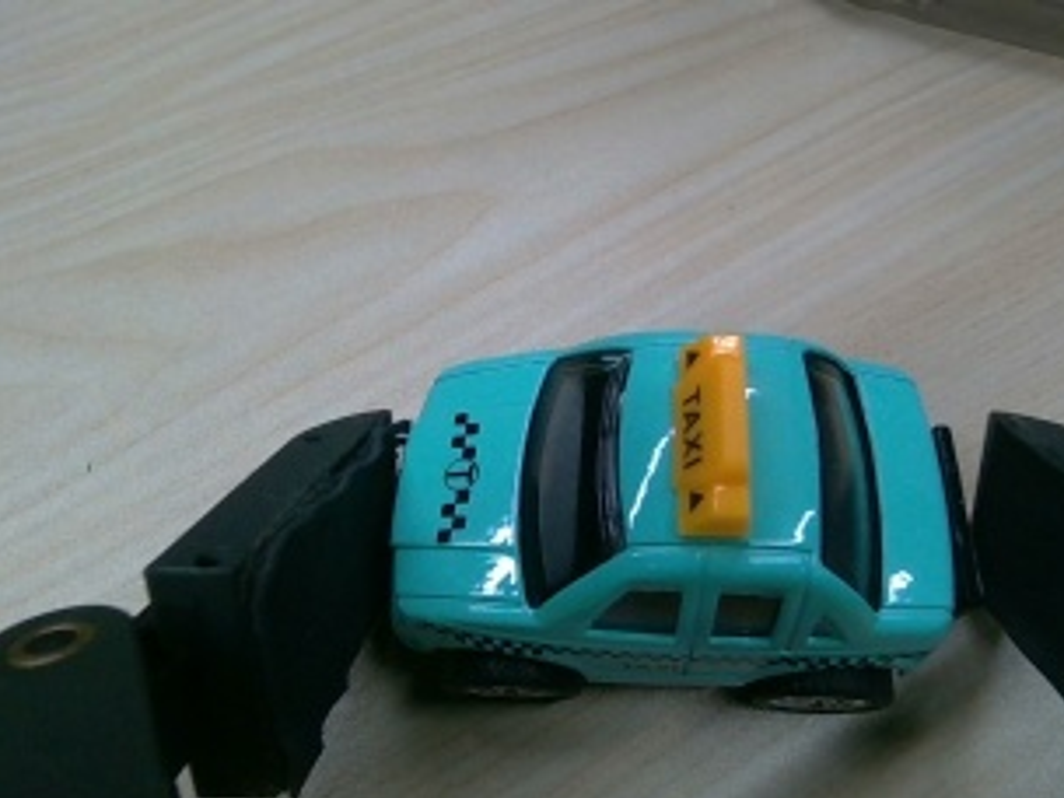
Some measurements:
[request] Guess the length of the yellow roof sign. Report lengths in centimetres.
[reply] It's about 1.8 cm long.
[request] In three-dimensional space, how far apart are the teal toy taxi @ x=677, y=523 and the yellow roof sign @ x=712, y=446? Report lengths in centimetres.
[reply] Close to 0.7 cm.
